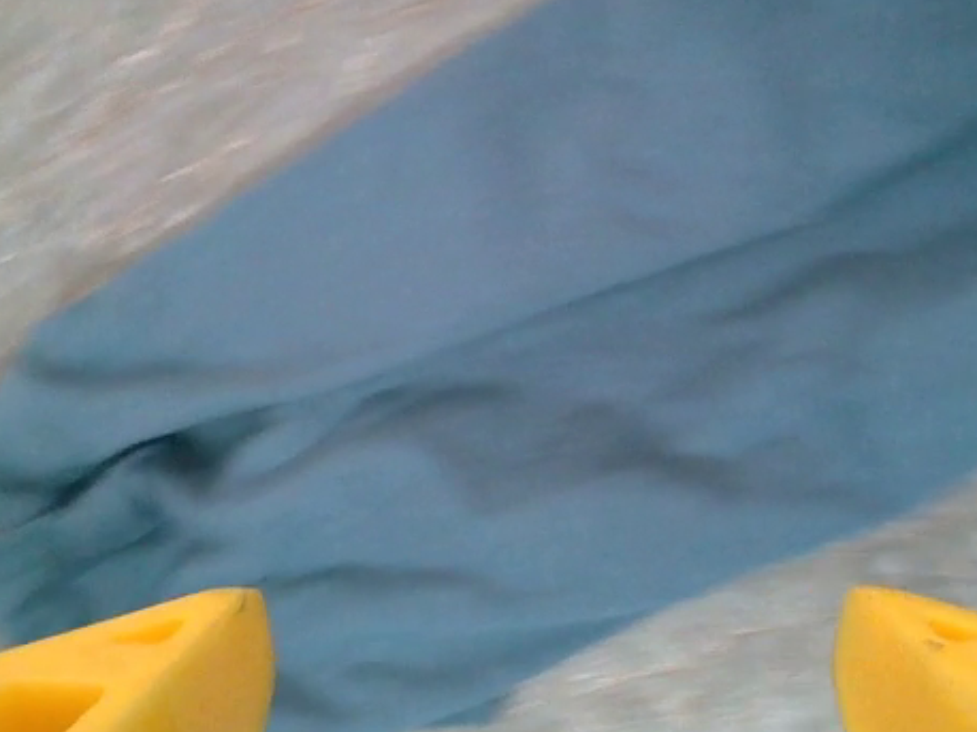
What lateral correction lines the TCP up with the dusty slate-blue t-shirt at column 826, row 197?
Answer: 84 millimeters to the right.
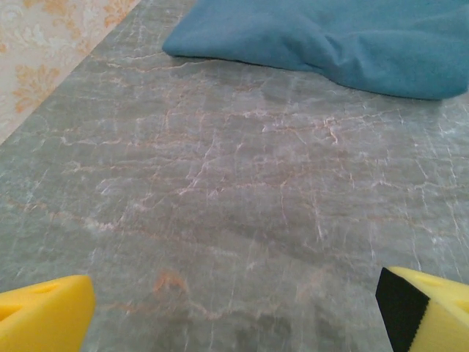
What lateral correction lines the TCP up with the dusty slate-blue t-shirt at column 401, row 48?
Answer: 105 millimeters to the right.
